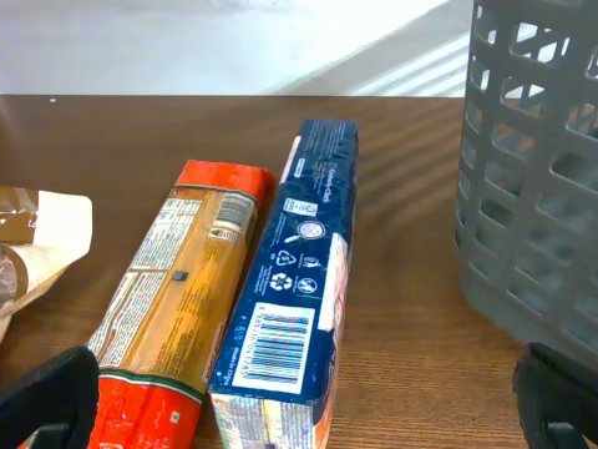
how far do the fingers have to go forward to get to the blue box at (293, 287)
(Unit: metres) ~0.112 m.
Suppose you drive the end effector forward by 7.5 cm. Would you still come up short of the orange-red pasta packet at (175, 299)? Yep.
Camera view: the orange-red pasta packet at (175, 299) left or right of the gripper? Left.
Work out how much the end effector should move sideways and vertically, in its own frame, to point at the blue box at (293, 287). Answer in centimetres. Left 1.4 cm and down 5.5 cm.
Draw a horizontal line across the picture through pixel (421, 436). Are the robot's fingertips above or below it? Above.
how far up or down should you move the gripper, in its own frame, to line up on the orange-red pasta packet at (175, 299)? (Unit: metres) Down 0.088 m.
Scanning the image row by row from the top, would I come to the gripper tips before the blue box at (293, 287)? Nope.
